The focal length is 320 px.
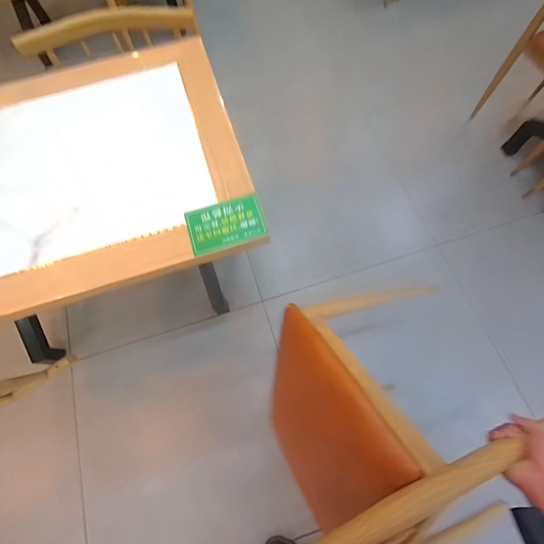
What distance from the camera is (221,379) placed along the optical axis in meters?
1.230

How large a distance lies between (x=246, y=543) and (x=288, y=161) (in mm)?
1873

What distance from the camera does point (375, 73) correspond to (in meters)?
1.776

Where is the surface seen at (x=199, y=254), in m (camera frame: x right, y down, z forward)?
(-0.139, -0.033, 0.607)

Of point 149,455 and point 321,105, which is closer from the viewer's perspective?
point 149,455

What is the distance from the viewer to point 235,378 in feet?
3.995

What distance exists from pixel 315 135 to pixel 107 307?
145.0cm

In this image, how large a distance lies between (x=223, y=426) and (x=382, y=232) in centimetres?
129.2

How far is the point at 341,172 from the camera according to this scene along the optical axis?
1866mm

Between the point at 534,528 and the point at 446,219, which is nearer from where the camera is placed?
the point at 534,528

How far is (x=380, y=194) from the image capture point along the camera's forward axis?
173.8 centimetres

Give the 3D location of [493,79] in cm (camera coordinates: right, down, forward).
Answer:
(105.9, -91.8, 152.2)

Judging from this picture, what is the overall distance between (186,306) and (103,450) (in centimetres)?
59.0

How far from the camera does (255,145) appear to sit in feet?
6.878

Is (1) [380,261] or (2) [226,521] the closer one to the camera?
(2) [226,521]

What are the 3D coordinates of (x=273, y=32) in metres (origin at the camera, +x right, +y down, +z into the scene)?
(0.007, -1.369, 1.823)

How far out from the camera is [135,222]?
2.323 ft

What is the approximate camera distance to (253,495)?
1.126 m

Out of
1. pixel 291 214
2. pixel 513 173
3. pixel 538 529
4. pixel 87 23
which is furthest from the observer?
pixel 291 214

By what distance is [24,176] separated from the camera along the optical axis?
69.4 centimetres

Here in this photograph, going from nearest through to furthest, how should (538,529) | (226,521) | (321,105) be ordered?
(538,529)
(226,521)
(321,105)

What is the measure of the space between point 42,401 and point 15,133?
89.2 centimetres

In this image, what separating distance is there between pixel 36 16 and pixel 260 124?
152.4cm
